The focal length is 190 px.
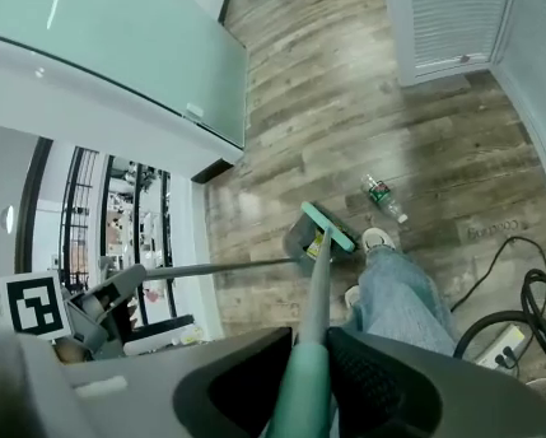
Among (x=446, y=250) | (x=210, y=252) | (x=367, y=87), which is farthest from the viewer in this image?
(x=210, y=252)

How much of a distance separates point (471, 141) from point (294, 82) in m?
0.942

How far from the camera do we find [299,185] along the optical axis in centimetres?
86.9

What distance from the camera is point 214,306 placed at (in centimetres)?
109.0

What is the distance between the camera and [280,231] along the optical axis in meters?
0.895

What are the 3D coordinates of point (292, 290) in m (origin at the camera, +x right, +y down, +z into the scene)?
(0.079, 0.321, 0.820)

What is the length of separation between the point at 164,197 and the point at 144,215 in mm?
166

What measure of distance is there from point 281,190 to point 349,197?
1.085 ft

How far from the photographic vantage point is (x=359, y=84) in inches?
30.07

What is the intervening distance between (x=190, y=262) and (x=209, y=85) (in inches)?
39.30

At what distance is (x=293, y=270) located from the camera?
830 millimetres

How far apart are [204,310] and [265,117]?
1151mm

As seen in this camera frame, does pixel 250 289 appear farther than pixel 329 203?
Yes

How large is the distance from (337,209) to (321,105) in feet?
1.780

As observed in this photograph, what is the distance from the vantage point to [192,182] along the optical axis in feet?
4.111

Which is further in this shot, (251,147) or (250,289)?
(251,147)

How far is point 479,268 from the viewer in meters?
0.405

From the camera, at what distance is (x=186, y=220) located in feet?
3.979

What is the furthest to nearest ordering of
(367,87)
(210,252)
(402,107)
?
(210,252) > (367,87) > (402,107)

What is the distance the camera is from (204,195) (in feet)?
4.231

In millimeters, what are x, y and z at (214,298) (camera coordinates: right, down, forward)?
(-366, 471, 1109)

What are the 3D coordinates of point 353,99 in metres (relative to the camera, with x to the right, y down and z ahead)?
(0.347, -0.564, 0.773)

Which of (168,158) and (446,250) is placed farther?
(168,158)
